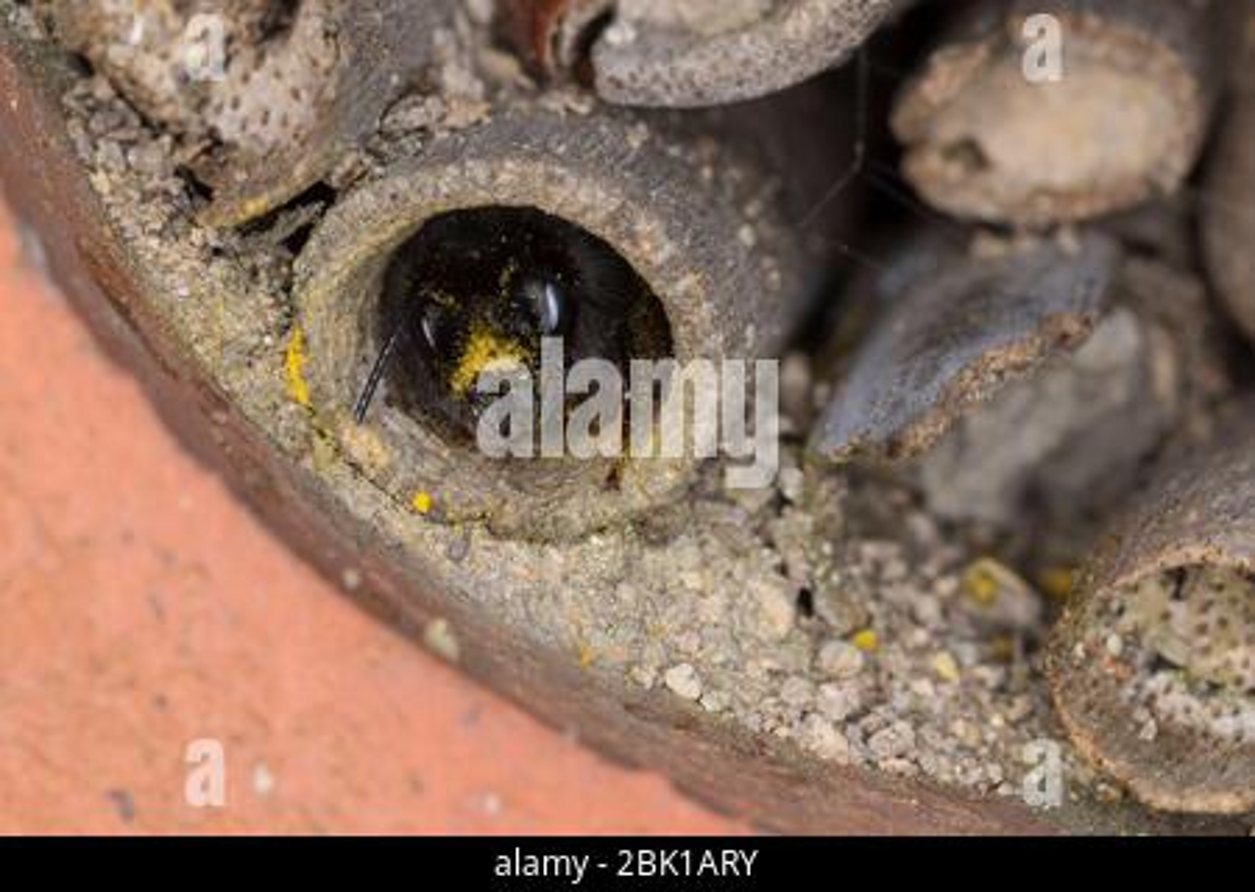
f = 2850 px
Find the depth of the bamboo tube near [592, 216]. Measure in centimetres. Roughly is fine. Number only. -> 6
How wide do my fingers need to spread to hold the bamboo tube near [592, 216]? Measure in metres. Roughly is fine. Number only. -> 0.01
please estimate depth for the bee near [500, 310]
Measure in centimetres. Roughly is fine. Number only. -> 6
